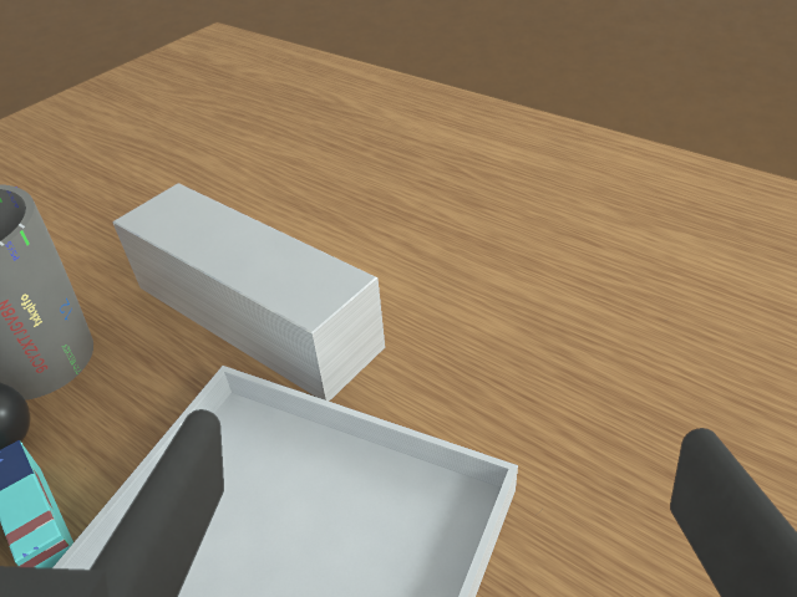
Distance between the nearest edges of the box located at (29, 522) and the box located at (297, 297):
12.3 centimeters
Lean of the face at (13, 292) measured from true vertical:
2°
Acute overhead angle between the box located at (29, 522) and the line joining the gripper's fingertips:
51°
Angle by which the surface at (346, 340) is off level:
90°
